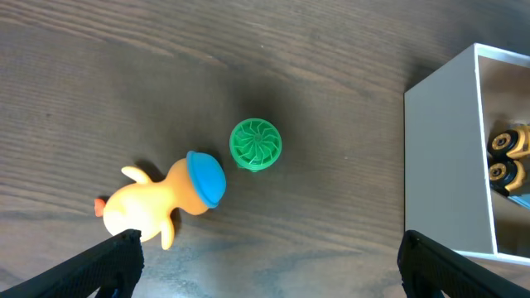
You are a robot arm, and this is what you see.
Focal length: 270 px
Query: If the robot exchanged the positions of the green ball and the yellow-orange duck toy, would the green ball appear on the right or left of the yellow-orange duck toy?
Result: left
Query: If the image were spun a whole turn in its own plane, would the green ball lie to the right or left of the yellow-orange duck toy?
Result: right
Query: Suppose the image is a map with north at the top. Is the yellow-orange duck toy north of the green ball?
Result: no
